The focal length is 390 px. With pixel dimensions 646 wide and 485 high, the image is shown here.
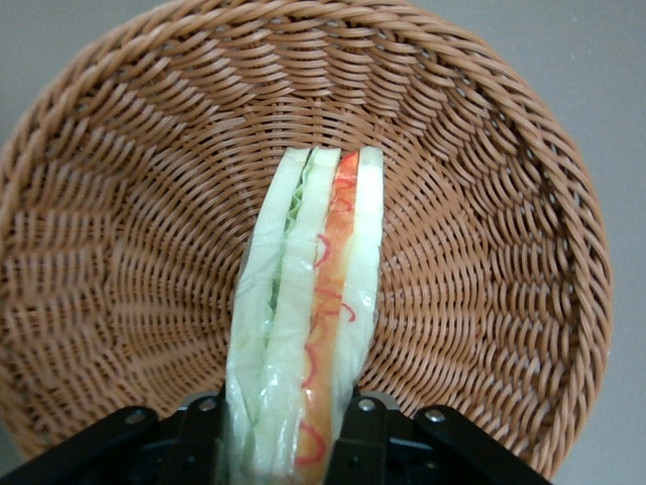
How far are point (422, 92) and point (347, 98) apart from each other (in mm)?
39

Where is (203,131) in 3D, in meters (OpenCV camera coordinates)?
(-0.065, -0.062, 0.209)

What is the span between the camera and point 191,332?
0.22 metres

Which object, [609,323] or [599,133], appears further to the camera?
[599,133]

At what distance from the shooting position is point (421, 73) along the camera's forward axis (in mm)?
174

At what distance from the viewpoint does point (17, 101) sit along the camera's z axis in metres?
0.22

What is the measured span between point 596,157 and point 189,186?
230 mm

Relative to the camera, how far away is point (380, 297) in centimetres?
21.7

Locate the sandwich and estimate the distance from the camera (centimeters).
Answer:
(313, 323), 13.0 centimeters

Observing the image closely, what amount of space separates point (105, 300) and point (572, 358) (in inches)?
9.67

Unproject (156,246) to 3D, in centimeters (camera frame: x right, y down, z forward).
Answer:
(-9.3, -0.1, 21.6)

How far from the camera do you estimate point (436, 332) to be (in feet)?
0.72

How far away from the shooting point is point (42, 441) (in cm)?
19.1

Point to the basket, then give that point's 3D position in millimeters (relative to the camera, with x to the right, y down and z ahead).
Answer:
(485, 202), at (84, -24, 205)

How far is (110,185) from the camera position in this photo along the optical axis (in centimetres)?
20.5

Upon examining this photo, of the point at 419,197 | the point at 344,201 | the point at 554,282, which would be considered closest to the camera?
the point at 344,201

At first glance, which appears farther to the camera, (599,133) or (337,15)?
(599,133)

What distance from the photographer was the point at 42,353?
0.20m

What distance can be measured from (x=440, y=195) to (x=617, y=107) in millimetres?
115
